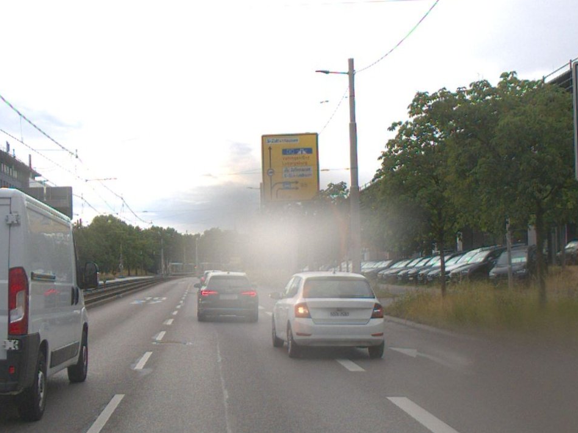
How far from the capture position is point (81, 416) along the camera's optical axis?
9950 millimetres

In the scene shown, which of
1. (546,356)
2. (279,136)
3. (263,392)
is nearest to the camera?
(263,392)

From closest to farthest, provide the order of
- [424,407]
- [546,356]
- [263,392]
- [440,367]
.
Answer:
[424,407]
[263,392]
[440,367]
[546,356]

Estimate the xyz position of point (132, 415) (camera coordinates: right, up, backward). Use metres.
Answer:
(-1.62, -1.97, -10.04)

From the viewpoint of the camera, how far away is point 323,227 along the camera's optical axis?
53.2 m

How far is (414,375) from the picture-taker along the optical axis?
555 inches

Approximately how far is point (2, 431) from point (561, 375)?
335 inches

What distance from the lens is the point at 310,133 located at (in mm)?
57210

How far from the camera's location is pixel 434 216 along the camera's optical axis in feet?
104

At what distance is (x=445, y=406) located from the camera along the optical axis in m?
11.0

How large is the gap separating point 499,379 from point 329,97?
143ft

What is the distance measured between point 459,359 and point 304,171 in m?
40.7

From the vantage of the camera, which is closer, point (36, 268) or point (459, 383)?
point (36, 268)

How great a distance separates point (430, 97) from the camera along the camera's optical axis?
850 inches

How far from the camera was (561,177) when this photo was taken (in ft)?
66.0

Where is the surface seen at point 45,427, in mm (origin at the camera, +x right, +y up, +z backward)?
(-2076, -1722, -8230)

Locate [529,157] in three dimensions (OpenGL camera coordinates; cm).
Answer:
(478, 112, -2019)

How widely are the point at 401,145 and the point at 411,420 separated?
20855mm

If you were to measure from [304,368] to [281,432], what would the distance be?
254 inches

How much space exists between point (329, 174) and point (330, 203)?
16.5ft

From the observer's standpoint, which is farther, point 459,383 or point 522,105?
point 522,105

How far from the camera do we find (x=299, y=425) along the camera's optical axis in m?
9.57

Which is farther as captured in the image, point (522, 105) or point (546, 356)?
point (522, 105)
